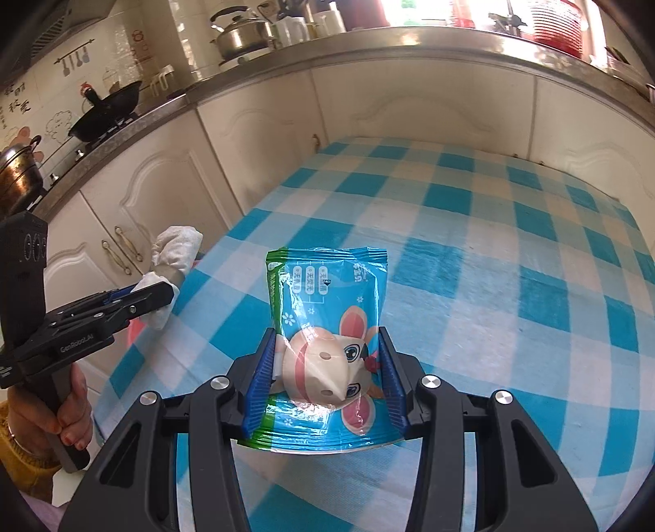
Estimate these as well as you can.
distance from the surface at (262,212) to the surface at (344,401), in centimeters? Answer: approx. 26.9 centimeters
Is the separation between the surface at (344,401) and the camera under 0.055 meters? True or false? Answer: false
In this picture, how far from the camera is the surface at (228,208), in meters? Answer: approx. 0.813 meters
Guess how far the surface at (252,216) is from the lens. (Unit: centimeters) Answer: approx. 31.0 centimeters
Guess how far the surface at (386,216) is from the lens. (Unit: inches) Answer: approx. 10.2 inches
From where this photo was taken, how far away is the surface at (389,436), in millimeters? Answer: approx. 83 millimeters
